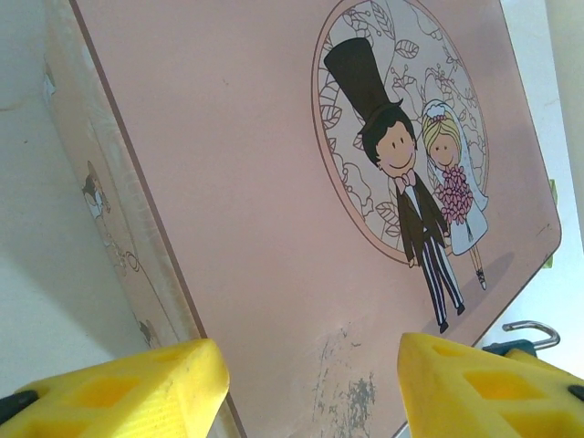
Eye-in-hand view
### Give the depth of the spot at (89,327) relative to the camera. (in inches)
about 5.8 in

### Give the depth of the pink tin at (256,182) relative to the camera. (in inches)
about 3.9 in

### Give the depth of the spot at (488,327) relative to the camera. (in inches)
about 6.5 in

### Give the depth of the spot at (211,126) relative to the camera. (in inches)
about 3.7 in

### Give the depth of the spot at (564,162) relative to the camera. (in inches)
about 19.3 in

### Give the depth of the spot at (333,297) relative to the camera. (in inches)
about 4.4 in

